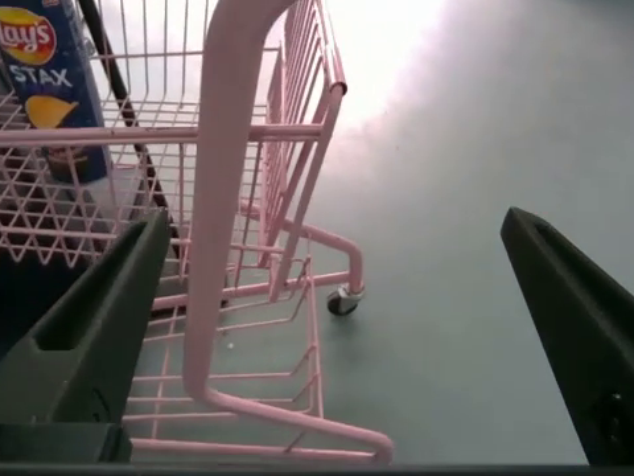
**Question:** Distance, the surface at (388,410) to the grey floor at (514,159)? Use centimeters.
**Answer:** 96.3

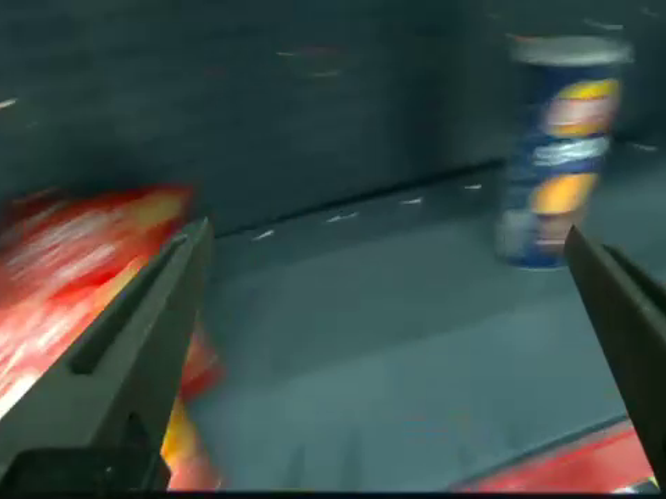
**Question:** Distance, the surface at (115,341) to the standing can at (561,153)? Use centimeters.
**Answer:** 37.8

